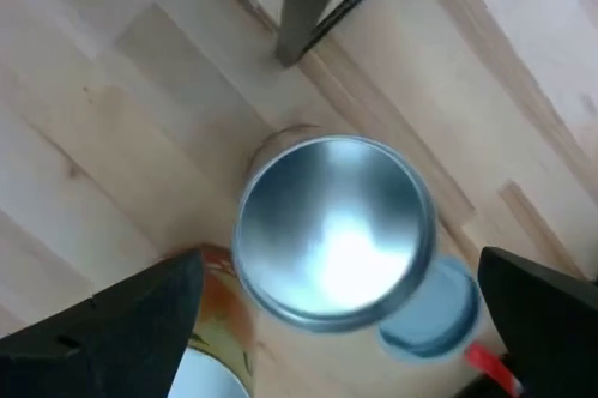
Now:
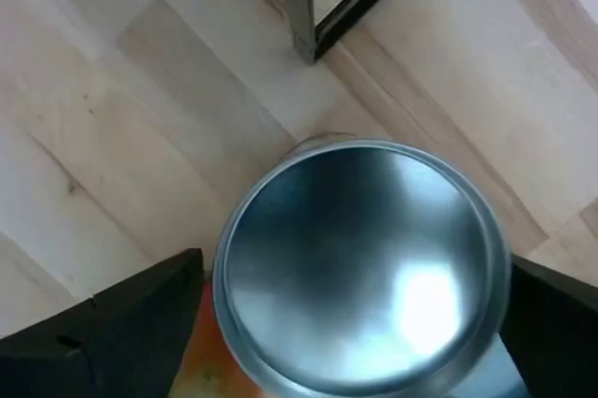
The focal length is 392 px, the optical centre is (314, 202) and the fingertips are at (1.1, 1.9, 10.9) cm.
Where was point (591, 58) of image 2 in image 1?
[507, 70]
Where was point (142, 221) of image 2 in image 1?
[137, 201]
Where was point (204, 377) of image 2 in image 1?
[215, 319]
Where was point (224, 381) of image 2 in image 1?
[228, 322]
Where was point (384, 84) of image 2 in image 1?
[345, 84]
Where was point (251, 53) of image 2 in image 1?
[236, 56]
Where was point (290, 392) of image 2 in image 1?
[292, 316]
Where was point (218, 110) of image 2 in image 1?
[207, 104]
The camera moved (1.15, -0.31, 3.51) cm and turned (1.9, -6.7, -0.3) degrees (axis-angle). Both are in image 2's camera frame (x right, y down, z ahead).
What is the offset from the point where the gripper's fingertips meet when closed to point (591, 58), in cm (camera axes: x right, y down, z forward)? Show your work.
Match in image 1: (507, 70)
Lens distortion: small
Corrected for the turn = (507, 70) rotated by (-1.9, 6.7, 0.3) degrees = (566, 77)
Shift in x = 566 - 591 = -25 px
Pixels from centre = 566 - 314 = 252 px
Depth = (focal length × move right - pixels from centre × move ahead) / shift = (392 × 1.15 - 252 × 3.51) / (-25) = (450.8 - 884.52) / (-25) = -433.72 / (-25) = 17.3 cm
Right of the camera ≈ 12.4 cm
Down from the camera ≈ -6.5 cm
From the fingertips = (right, down, depth) - fingertips = (12.4, -6.5, 17.3) - (1.1, 1.9, 10.9) = (11.3, -8.4, 6.4) cm
Would closing now pinch that exact spot? no
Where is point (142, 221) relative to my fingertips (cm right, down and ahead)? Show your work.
Match in image 1: (137, 201)
Lens distortion: small
Corrected for the turn = (137, 201) rotated by (-1.9, 6.7, 0.3) degrees = (190, 213)
Shift in x = 190 - 142 = 48 px
Pixels from centre = 190 - 314 = -124 px
Depth = (focal length × move right - pixels from centre × move ahead) / shift = (392 × 1.15 - (-124) × 3.51) / 48 = (450.8 - (-435.24)) / 48 = 886.04 / 48 = 18.5 cm
Right of the camera = (x - centre x) × depth / focal length = (142 - 314) × 18.5 / 392 = -8.1 cm
Down from the camera = (y - centre y) × depth / focal length = (221 - 202) × 18.5 / 392 = 0.9 cm
From the fingertips = (right, down, depth) - fingertips = (-8.1, 0.9, 18.5) - (1.1, 1.9, 10.9) = (-9.2, -1.0, 7.6) cm
Would closing now pinch that exact spot? no
